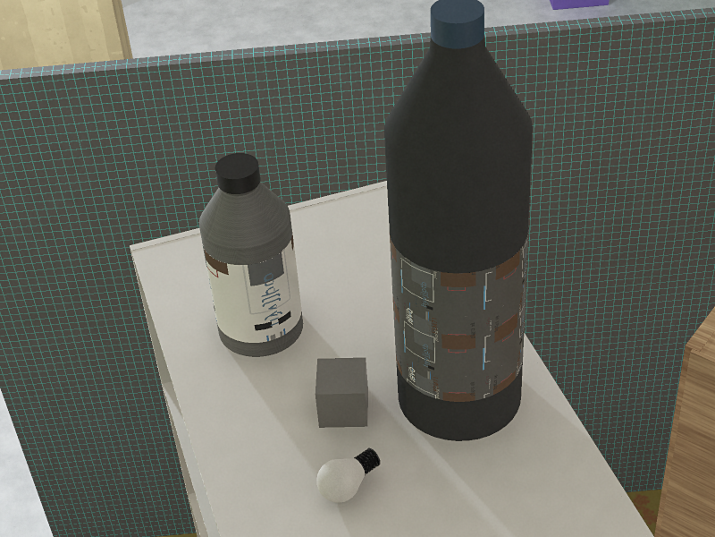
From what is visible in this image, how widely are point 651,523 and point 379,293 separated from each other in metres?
0.765

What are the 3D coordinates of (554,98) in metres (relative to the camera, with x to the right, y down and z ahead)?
(0.231, -0.199, 1.473)

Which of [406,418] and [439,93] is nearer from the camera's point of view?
[439,93]

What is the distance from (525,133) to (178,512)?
52.44 inches

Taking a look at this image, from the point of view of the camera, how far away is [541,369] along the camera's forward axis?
0.913 metres

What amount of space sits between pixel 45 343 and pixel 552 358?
0.697 m

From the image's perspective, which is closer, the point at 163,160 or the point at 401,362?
the point at 401,362

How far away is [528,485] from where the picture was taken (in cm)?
83.4

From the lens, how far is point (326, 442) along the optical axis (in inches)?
34.34

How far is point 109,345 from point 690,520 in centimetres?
89.0

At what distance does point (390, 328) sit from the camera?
3.131 feet

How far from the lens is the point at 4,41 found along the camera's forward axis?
2.686 meters

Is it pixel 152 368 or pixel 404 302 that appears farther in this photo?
pixel 152 368

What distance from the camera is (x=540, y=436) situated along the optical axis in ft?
2.840

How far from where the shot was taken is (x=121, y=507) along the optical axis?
1.909 m

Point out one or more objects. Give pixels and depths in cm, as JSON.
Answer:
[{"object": "bottle", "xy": [458, 232], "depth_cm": 74.3}]

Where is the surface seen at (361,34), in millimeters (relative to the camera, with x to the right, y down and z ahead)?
(13, -749, 4021)

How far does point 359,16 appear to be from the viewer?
13.472 feet
